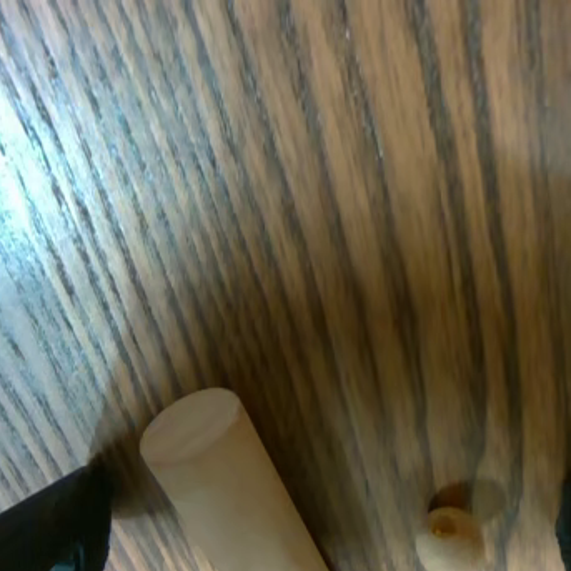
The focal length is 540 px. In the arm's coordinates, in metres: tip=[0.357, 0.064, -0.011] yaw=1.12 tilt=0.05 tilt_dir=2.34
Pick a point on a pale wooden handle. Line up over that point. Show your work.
Pale wooden handle: at (203, 450)
Where the gripper would land: (331, 493)
Gap right in the image ≈ -0.017 m
Gap up in the image ≈ 0.022 m
Image right, in the arm's axes = (cos(yaw), sin(yaw)) = (cos(1.12), sin(1.12)) = (0.436, 0.900)
Image up, in the arm's axes = (-sin(yaw), cos(yaw)) = (-0.900, 0.436)
Move = gap right × image right + gap up × image up = -0.017 × (0.436, 0.900) + 0.022 × (-0.900, 0.436) = (-0.027, -0.006) m
Target = tip + move = (0.357, 0.064) + (-0.027, -0.006) = (0.330, 0.058) m
Length of the move = √((-0.027)² + (-0.006)²) = 0.028 m
Lined up to begin with (within 0.02 m)? 0.028 ≥ 0.02, so no
